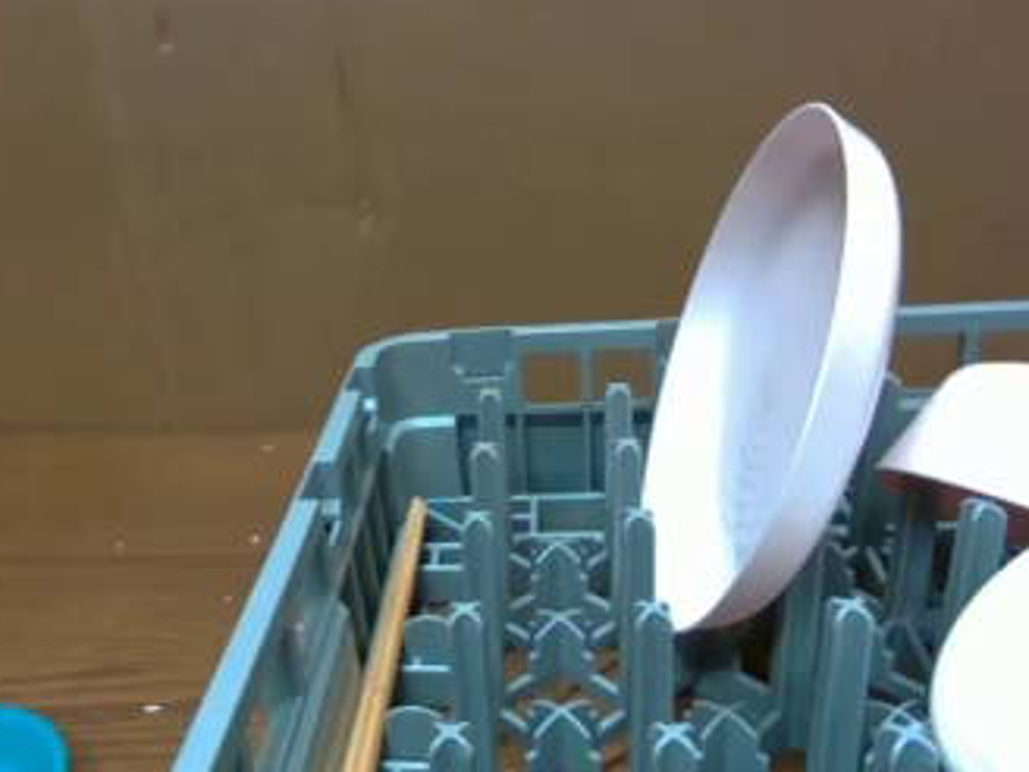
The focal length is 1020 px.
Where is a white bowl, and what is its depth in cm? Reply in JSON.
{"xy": [785, 334], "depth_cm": 37.7}
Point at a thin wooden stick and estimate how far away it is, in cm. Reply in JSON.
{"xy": [387, 641], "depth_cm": 39.0}
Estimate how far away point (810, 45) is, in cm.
51.9
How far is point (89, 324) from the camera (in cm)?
66.1
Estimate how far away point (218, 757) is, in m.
0.24
